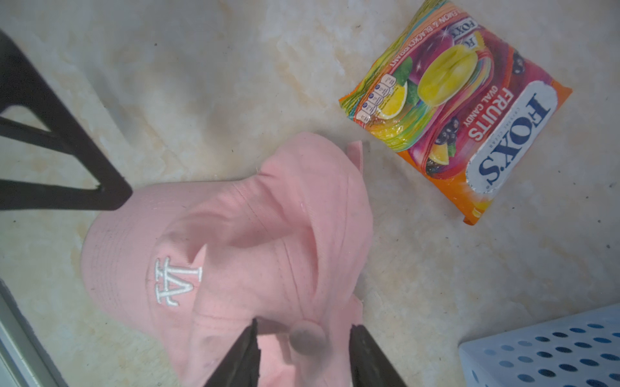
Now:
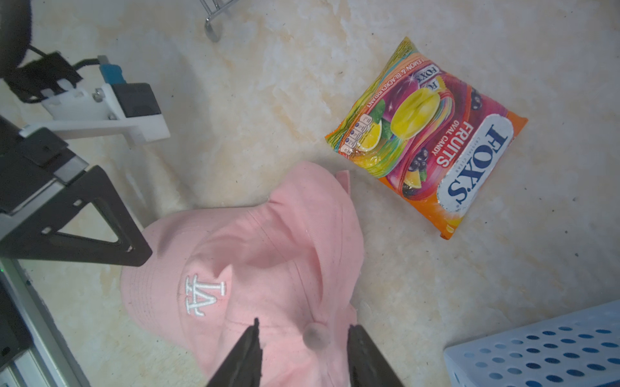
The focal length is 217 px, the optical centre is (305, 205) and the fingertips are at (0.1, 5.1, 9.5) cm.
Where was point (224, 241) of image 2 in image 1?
[203, 218]
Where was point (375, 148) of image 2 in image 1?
[398, 115]
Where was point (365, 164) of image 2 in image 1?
[384, 134]
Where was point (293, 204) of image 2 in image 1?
[288, 178]
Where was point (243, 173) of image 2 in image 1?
[241, 140]
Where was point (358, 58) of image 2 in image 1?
[379, 10]
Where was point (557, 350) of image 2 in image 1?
[588, 349]
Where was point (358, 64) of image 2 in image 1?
[379, 17]
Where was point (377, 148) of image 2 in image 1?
[400, 116]
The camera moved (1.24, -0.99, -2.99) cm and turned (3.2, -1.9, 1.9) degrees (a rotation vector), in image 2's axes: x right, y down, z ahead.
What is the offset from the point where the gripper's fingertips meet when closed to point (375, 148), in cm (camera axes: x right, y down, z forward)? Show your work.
In image 1: (398, 115)
Lens distortion: small
With the camera's turn undone = (398, 115) rotated by (-3.2, 1.9, -1.9) degrees = (402, 125)
Parallax in x = 402 - 375 = 27 px
Pixels from centre = 402 - 305 = 97 px
Depth = (focal length * move right - pixels from centre * move ahead) / parallax = (217 * 1.24 - 97 * (-2.99)) / 27 = (269.08 - (-290.03)) / 27 = 559.11 / 27 = 20.7 cm
Right of the camera ≈ 6.7 cm
Down from the camera ≈ -5.1 cm
Offset = (right, down, depth) - fingertips = (6.7, -5.1, 20.7) - (0.1, 5.1, 9.5) = (6.6, -10.2, 11.2) cm
Would the fingertips close on that exact spot? no
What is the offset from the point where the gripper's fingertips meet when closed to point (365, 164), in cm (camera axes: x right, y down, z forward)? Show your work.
In image 1: (384, 134)
Lens distortion: small
With the camera's turn undone = (384, 134) rotated by (-3.2, 1.9, -1.9) degrees = (389, 144)
Parallax in x = 389 - 365 = 24 px
Pixels from centre = 389 - 305 = 84 px
Depth = (focal length * move right - pixels from centre * move ahead) / parallax = (217 * 1.24 - 84 * (-2.99)) / 24 = (269.08 - (-251.16)) / 24 = 520.24 / 24 = 21.7 cm
Right of the camera ≈ 6.0 cm
Down from the camera ≈ -3.9 cm
Offset = (right, down, depth) - fingertips = (6.0, -3.9, 21.7) - (0.1, 5.1, 9.5) = (5.9, -9.0, 12.2) cm
Would the fingertips close on that exact spot? no
